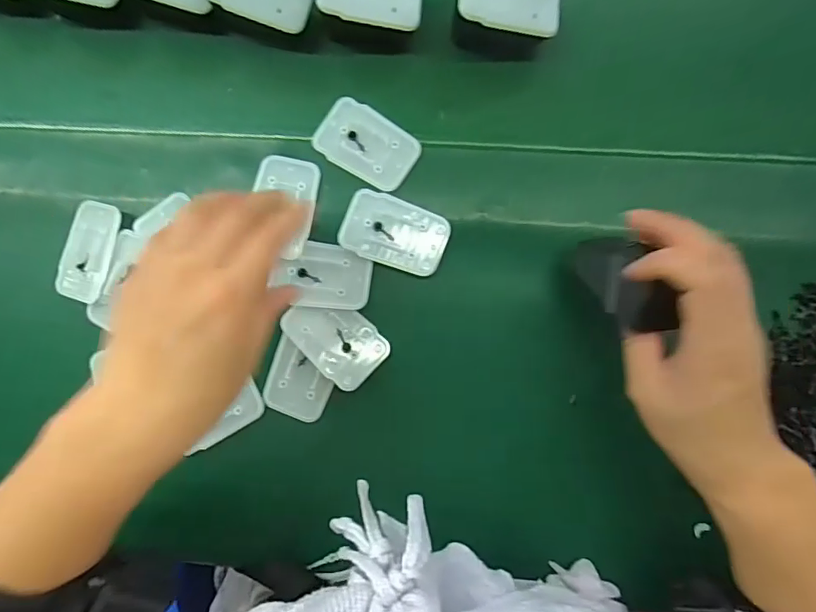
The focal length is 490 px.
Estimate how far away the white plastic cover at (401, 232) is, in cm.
32.9
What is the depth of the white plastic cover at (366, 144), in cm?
33.4
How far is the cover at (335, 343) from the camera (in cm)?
33.2
